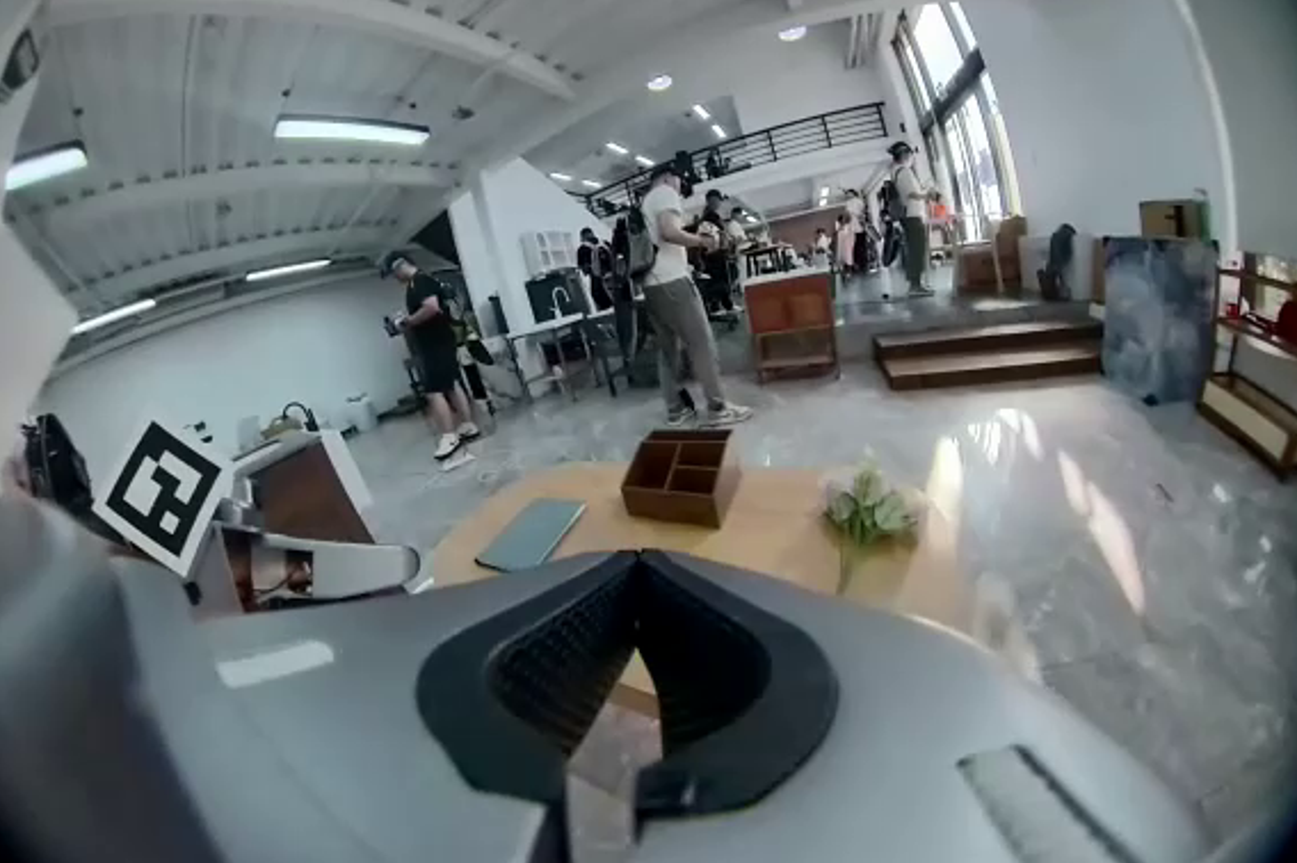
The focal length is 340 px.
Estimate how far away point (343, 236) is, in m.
3.19
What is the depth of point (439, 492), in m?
1.95
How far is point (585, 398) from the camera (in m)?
3.22
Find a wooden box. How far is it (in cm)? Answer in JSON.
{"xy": [683, 476], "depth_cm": 63.1}
